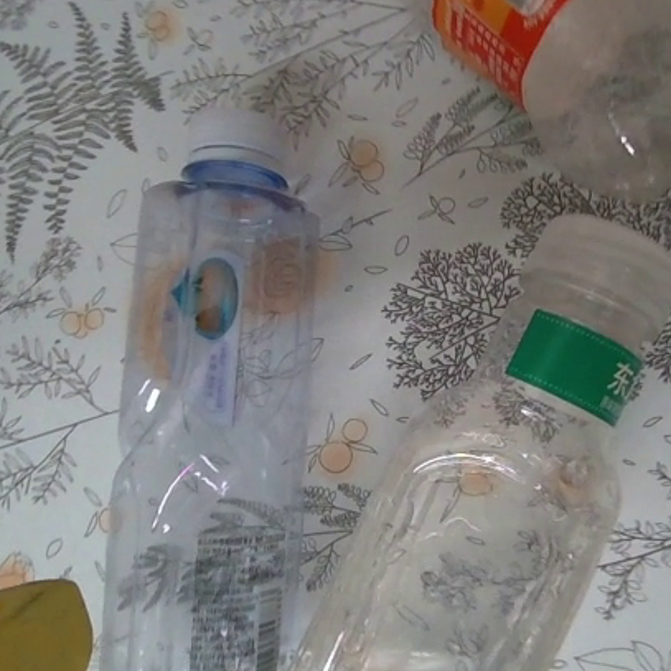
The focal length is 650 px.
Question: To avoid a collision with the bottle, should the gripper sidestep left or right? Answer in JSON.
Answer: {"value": "right"}

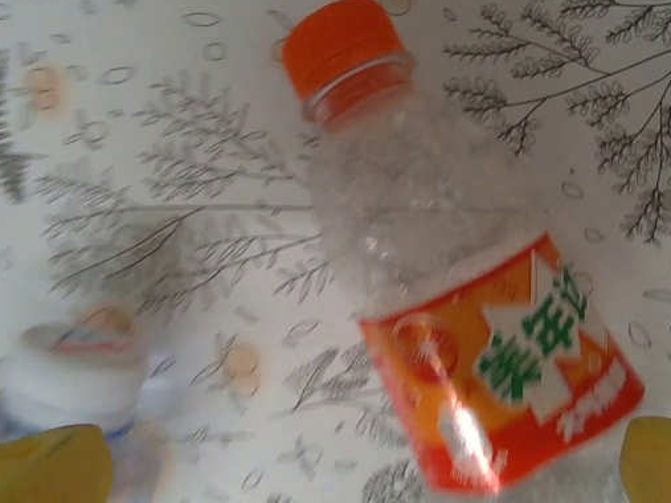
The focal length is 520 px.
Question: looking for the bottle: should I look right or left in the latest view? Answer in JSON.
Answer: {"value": "right"}

